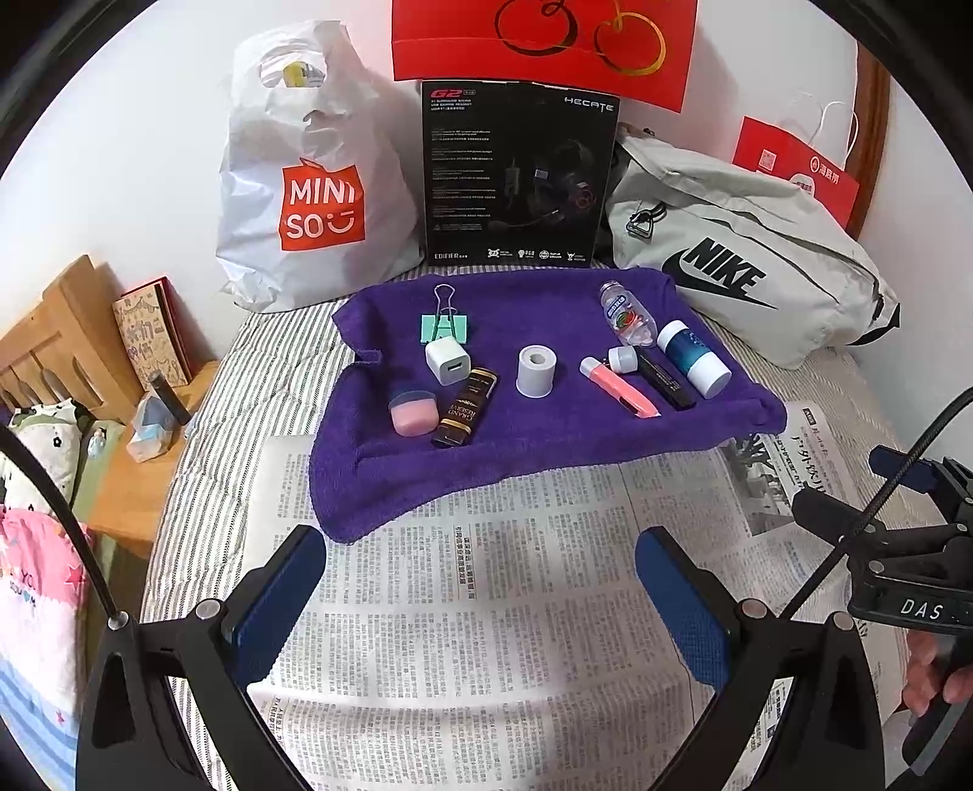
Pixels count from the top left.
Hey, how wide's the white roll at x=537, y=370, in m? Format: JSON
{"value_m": 0.028}
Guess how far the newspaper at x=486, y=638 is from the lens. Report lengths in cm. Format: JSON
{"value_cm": 18.6}
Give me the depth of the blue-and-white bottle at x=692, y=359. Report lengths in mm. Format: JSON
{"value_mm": 292}
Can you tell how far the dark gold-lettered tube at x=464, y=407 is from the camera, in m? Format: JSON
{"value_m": 0.274}
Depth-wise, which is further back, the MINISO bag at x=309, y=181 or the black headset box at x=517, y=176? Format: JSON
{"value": "black headset box"}
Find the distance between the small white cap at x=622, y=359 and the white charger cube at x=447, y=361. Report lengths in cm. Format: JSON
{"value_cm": 14.7}
